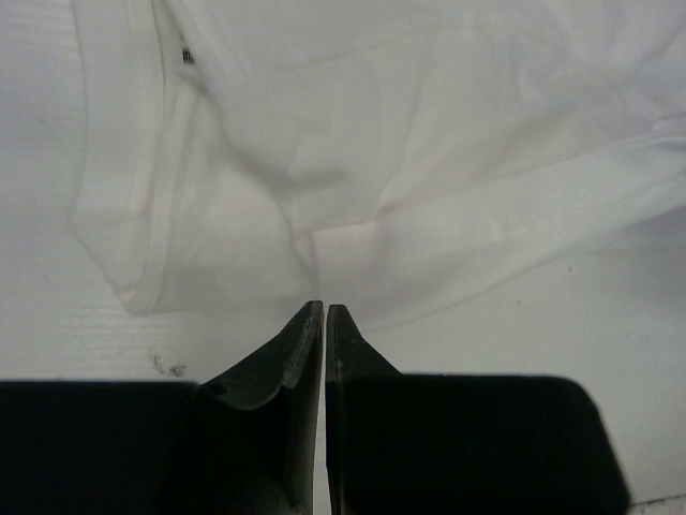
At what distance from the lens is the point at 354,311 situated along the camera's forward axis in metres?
0.217

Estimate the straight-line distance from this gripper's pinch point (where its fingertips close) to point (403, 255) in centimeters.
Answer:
7.1

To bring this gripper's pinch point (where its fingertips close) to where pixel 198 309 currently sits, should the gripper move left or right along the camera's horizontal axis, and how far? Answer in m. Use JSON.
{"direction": "left", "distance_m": 0.061}

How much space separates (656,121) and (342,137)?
0.620 feet

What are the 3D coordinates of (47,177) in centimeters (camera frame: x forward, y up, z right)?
(16.8, 3.5, -11.8)

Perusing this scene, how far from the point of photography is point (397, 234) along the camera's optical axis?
0.671 feet

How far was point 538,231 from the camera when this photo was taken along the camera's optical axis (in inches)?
8.75

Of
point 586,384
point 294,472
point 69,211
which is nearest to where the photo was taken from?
point 294,472

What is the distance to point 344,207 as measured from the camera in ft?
0.647

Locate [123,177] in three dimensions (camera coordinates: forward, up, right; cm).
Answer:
(17.5, 3.7, -9.0)

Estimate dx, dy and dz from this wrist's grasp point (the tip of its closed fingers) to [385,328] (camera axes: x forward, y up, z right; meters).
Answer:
(0.079, -0.018, 0.031)

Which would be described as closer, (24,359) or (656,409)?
(24,359)

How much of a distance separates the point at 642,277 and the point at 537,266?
0.086m

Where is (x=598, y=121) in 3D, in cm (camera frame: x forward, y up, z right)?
(22.5, 7.8, 14.1)

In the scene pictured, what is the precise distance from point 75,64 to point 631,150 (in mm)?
274

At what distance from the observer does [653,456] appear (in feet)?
1.054

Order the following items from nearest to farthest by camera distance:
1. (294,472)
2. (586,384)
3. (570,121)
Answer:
(294,472), (570,121), (586,384)

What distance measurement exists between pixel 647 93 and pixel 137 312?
29.2 centimetres

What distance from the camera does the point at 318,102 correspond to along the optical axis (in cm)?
17.7

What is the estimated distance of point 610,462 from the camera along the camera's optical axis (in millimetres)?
31

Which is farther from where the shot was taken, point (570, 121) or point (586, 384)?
point (586, 384)

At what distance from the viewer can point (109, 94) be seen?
166 millimetres

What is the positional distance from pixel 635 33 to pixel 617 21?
0.013m

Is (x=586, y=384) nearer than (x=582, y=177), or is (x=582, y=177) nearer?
(x=582, y=177)

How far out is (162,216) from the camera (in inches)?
7.22

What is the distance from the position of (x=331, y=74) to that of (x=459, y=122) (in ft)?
0.223

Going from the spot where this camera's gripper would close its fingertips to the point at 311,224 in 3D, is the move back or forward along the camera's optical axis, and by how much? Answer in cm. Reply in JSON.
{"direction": "forward", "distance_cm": 5.0}
